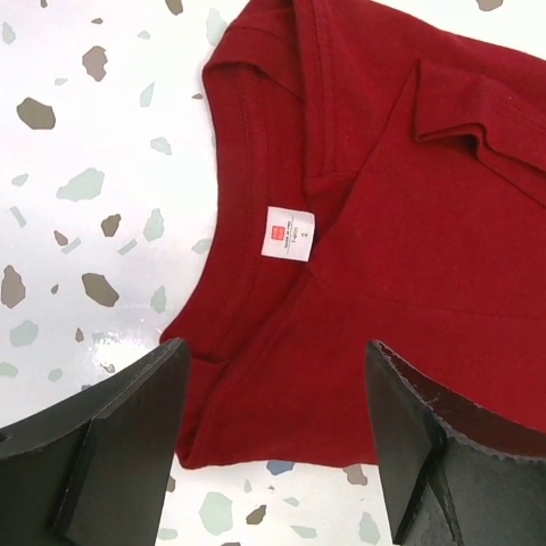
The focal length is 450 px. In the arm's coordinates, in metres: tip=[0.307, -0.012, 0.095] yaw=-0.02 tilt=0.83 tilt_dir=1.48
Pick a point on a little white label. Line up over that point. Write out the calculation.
Little white label: pixel (290, 228)
Going straight down, the gripper lands at: (269, 321)
Gap right in the picture: about 0.011 m
Gap up in the picture: about 0.047 m
Picture right, in the arm's axes = (cos(yaw), sin(yaw)) = (cos(-0.02), sin(-0.02)) = (1.000, -0.020)
Picture up, in the arm's axes = (-sin(yaw), cos(yaw)) = (0.020, 1.000)
Move = gap right * picture right + gap up * picture up = 0.011 * (1.000, -0.020) + 0.047 * (0.020, 1.000) = (0.012, 0.047) m
New position = tip + move = (0.307, -0.012) + (0.012, 0.047) = (0.319, 0.035) m
Length of the move = sqrt(0.012^2 + 0.047^2) = 0.049 m
Lined up to begin with (within 0.02 m)? 0.049 >= 0.02, so no
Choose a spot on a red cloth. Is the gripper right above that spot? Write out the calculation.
Red cloth: pixel (476, 176)
Going straight down, the gripper lands at: (269, 321)
Gap right in the picture: about 0.109 m
Gap up in the picture: about 0.076 m
Picture right, in the arm's axes = (cos(yaw), sin(yaw)) = (cos(-0.02), sin(-0.02)) = (1.000, -0.020)
Picture up, in the arm's axes = (-sin(yaw), cos(yaw)) = (0.020, 1.000)
Move = gap right * picture right + gap up * picture up = 0.109 * (1.000, -0.020) + 0.076 * (0.020, 1.000) = (0.111, 0.074) m
New position = tip + move = (0.307, -0.012) + (0.111, 0.074) = (0.418, 0.062) m
Length of the move = sqrt(0.111^2 + 0.074^2) = 0.133 m
Lined up (within 0.02 m)? 0.133 >= 0.02, so no
